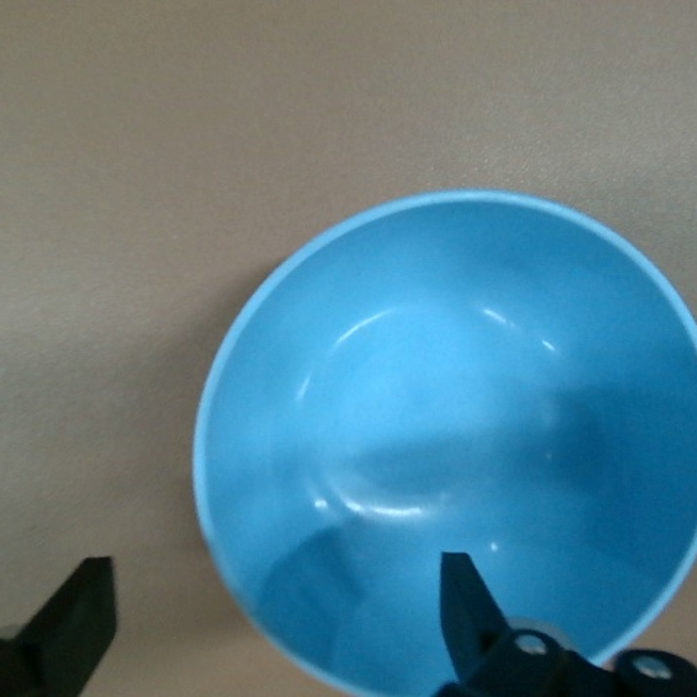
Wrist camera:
tool tip to the bowl at (x=466, y=371)	8.5cm.
